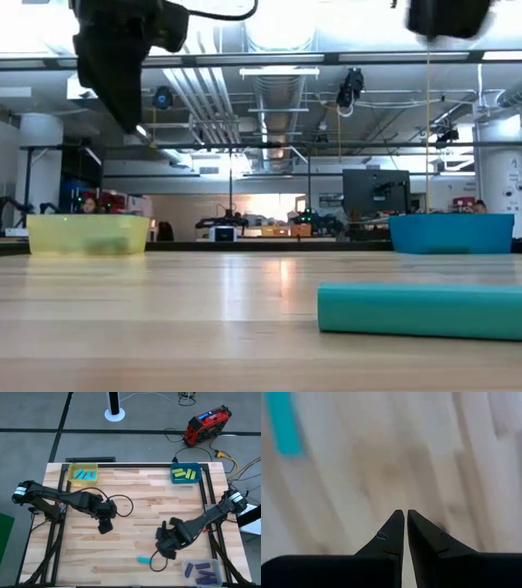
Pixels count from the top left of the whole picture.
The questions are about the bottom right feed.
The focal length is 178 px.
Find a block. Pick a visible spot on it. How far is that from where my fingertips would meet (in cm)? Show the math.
Where the fingertips would meet: at (409, 519), depth ≈ 10.9 cm
Block: at (282, 423), depth ≈ 21.0 cm
Ahead = object depth - fingertip depth = 21.0 - 10.9 = 10.1 cm
Right of the fingertips ≈ -14.1 cm
Down from the fingertips ≈ -9.7 cm
Straight-line distance = sqrt(ahead^2 + right^2 + down^2) = sqrt(10.1^2 + (-14.1)^2 + (-9.7)^2) = 19.9 cm
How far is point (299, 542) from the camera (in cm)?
23.9
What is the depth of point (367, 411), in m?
0.211
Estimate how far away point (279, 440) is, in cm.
21.4
